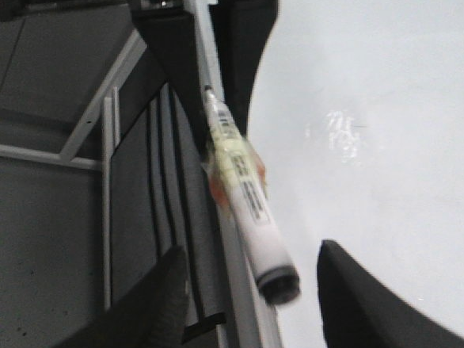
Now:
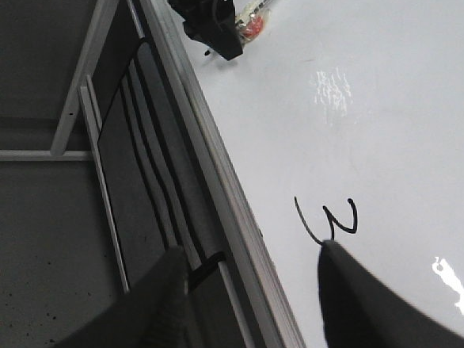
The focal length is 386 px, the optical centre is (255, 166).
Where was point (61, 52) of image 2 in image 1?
[93, 61]
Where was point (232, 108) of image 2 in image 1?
[266, 160]
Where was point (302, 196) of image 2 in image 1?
hidden
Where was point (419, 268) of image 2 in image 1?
out of view
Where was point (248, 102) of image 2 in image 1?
[285, 157]
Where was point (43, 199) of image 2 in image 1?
[42, 202]
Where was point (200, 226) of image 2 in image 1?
[205, 278]
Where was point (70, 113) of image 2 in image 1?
[89, 121]
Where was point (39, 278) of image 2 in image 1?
[19, 286]
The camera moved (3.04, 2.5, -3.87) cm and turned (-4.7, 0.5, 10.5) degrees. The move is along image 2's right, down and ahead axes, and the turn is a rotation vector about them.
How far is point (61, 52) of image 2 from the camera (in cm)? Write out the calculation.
Match in image 1: (93, 61)
Lens distortion: small
Corrected for the turn = (93, 61) rotated by (4.7, -0.5, -10.5) degrees = (65, 59)
Parallax in y = 59 - 52 = 7 px, too small to triangulate
Estimated depth: about 94.0 cm
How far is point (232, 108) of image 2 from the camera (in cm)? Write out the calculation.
Match in image 1: (266, 160)
Lens distortion: small
Corrected for the turn = (266, 160) rotated by (4.7, -0.5, -10.5) degrees = (259, 127)
Parallax in x = 259 - 232 = 27 px
Pixels from centre = 259 - 255 = 4 px
Depth = (focal length * move right - pixels from centre * move ahead) / parallax = (386 * 3.04 - 4 * (-3.87)) / 27 = (1173.44 - (-15.48)) / 27 = 1188.92 / 27 = 44.0 cm
